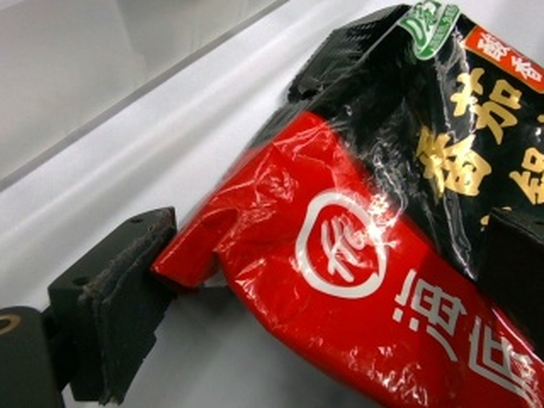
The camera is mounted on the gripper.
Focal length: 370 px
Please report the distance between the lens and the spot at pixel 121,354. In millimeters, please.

68 millimeters

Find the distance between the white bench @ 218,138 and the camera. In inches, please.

5.2 inches

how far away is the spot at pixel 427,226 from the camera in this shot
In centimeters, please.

9.9 centimeters

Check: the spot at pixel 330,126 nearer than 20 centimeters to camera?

yes

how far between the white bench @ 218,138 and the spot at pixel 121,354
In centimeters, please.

8.1 centimeters

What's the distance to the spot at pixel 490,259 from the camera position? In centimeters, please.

8.0 centimeters

